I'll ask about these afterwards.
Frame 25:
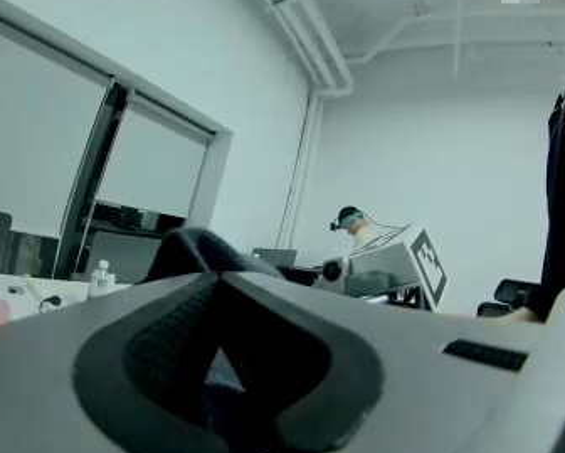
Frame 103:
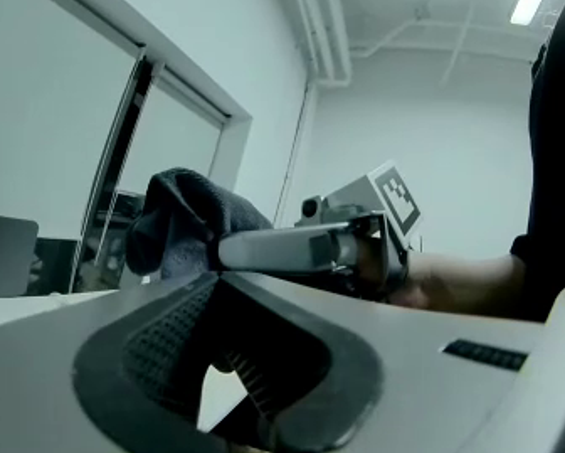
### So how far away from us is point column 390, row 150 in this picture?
Point column 390, row 150 sits about 248.6 centimeters away.

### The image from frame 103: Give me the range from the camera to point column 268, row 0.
Close to 130.7 centimeters.

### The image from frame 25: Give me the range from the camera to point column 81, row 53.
68.3 centimeters, roughly.

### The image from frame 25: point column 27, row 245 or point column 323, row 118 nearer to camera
Closer: point column 27, row 245

